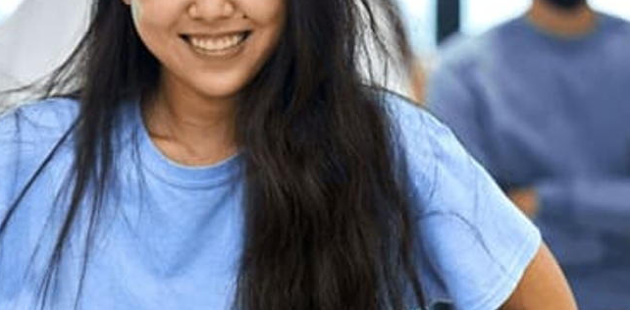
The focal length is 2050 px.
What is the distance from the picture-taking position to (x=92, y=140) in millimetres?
1593

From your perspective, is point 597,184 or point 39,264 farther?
point 597,184

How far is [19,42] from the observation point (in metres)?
2.46

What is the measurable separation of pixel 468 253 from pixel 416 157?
9 cm

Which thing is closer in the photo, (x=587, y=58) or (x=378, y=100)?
(x=378, y=100)

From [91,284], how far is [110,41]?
22 centimetres

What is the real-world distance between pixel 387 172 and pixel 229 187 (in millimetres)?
123

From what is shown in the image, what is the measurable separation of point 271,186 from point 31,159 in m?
0.19

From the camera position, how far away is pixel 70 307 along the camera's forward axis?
1.56 metres

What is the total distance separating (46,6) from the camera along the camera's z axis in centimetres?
243

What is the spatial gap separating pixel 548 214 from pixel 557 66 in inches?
10.9

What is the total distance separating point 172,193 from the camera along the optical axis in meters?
1.58

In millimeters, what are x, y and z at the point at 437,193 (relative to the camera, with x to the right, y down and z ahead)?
(96, 30, 1605)

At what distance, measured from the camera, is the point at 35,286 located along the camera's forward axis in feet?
5.13

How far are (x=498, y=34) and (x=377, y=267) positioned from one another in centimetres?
189

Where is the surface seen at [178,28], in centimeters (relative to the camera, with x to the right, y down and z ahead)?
(-11, -10, 158)

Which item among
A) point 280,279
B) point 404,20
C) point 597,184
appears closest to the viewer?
point 280,279

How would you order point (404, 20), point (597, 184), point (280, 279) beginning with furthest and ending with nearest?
point (597, 184), point (404, 20), point (280, 279)

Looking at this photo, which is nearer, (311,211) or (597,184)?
(311,211)

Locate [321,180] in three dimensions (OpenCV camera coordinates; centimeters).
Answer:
(0, 2, 160)

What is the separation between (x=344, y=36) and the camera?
1638 mm

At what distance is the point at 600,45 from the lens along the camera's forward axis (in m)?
3.44

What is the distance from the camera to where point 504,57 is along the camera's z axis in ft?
11.2
